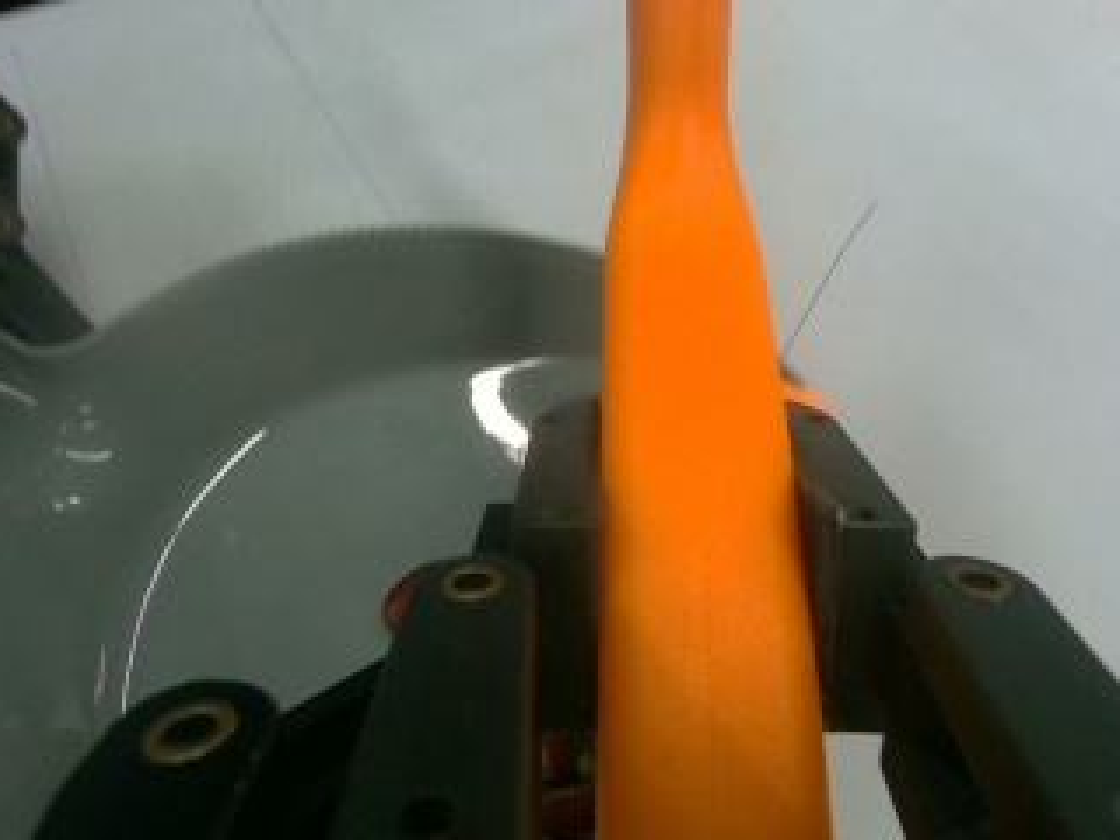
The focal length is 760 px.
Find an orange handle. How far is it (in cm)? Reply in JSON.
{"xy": [708, 705], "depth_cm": 7.3}
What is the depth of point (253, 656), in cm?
16.5
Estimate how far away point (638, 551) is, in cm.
8.2
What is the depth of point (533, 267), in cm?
21.3
